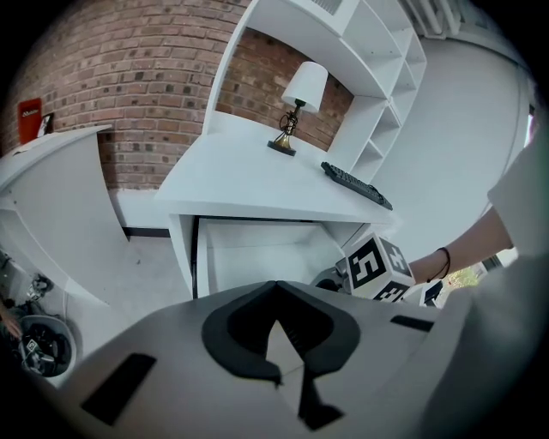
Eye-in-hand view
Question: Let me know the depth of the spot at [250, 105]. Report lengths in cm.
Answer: Somewhere near 51.9 centimetres.

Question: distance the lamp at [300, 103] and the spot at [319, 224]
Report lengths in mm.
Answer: It comes to 468 millimetres.

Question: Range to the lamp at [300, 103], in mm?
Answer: Estimated at 400 millimetres.

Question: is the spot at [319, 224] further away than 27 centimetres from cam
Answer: yes

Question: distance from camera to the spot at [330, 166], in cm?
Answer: Close to 45.5 centimetres.

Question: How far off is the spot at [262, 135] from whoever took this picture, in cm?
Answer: It's about 57.7 centimetres away.

